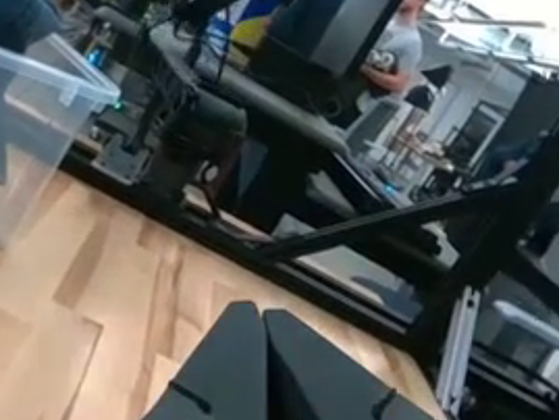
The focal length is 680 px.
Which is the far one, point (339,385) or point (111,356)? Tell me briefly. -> point (111,356)
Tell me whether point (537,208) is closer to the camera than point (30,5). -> no
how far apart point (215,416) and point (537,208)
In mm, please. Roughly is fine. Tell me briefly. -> The distance is about 765 millimetres.
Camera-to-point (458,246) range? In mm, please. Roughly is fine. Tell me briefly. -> I'd estimate 840 millimetres.
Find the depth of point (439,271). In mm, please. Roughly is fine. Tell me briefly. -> 815 millimetres from the camera.
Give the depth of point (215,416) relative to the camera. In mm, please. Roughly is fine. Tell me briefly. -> I'd say 68 millimetres.
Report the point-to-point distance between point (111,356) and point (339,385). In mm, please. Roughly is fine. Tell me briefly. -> Around 302 millimetres.
